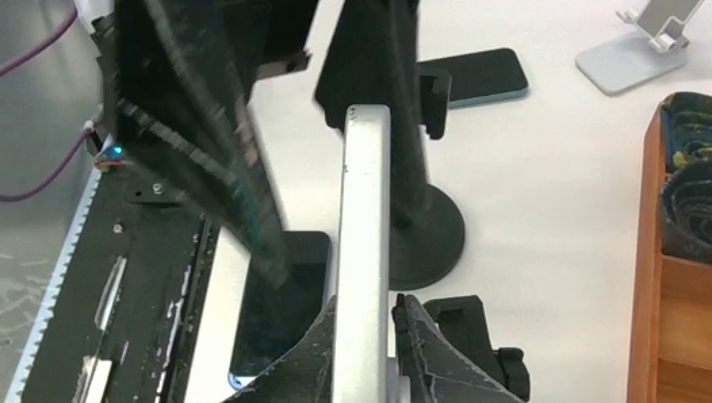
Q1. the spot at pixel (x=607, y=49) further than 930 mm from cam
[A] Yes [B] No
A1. [B] No

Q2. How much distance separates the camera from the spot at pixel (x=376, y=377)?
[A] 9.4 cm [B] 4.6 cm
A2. [A] 9.4 cm

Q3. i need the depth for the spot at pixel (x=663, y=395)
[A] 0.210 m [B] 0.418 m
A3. [B] 0.418 m

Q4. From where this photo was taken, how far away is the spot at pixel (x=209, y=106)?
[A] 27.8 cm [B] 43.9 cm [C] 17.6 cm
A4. [C] 17.6 cm

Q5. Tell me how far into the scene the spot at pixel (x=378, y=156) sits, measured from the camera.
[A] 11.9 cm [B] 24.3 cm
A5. [A] 11.9 cm

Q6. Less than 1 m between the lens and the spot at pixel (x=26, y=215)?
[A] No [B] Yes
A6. [B] Yes

